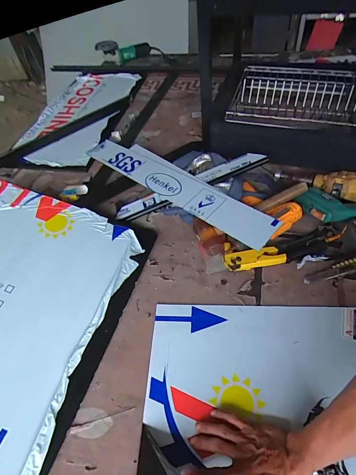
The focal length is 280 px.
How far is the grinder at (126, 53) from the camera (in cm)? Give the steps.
Endpoints: (94, 47), (151, 51)
Physical span ≈ 28.8 cm
Span in pixels = sqrt((151 - 94)^2 + (51 - 47)^2) = 57 px
Depth = focal length * physical span / span in pixels = 280 * 28.8 / 57 = 141.5 cm
